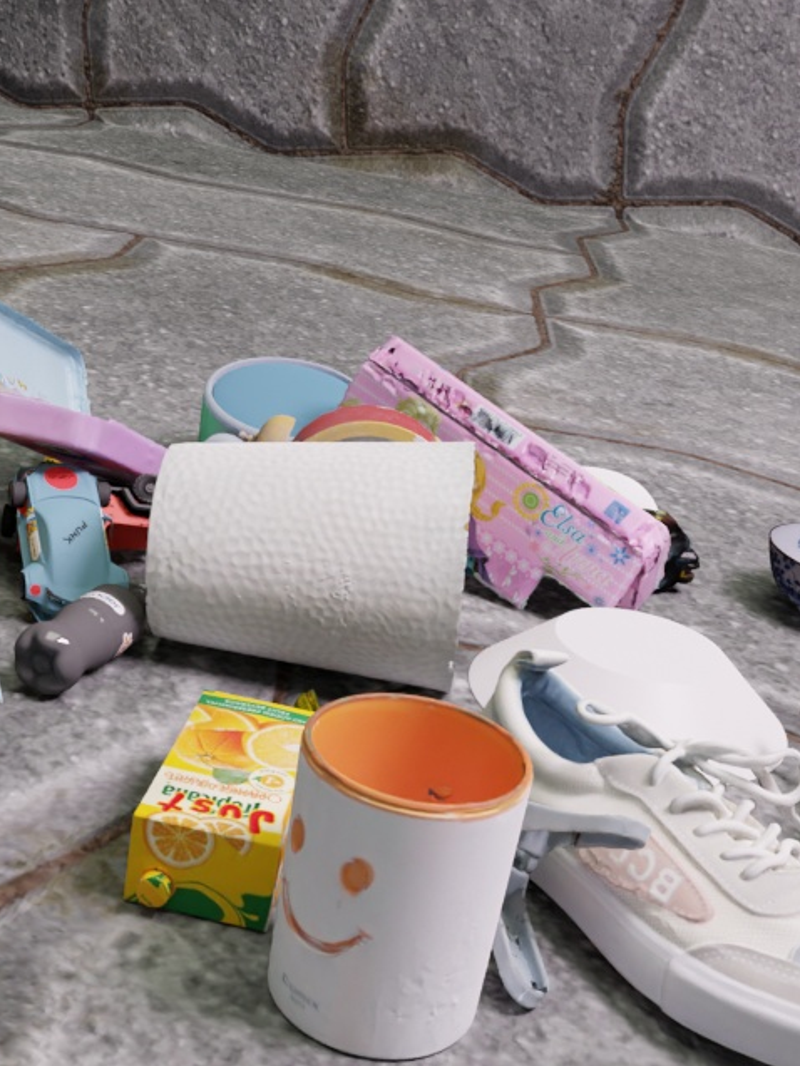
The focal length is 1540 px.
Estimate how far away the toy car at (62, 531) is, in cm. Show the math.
Endpoints: (39, 463), (73, 601)
Physical size ~ 7.8 cm
Size in the image = sqrt((73 - 39)**2 + (601 - 463)**2) = 142 px
Depth = focal length * physical size / size in the image = 1540 * 7.8 / 142 = 84.6 cm
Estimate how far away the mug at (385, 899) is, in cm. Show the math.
Endpoints: (433, 699), (362, 1058)
Physical size ~ 13.3 cm
Size in the image = sqrt((433 - 362)**2 + (1058 - 699)**2) = 366 px
Depth = focal length * physical size / size in the image = 1540 * 13.3 / 366 = 56.0 cm
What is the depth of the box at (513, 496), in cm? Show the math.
Endpoints: (347, 393), (643, 603)
Physical size ~ 22.9 cm
Size in the image = sqrt((643 - 347)**2 + (603 - 393)**2) = 363 px
Depth = focal length * physical size / size in the image = 1540 * 22.9 / 363 = 97.2 cm
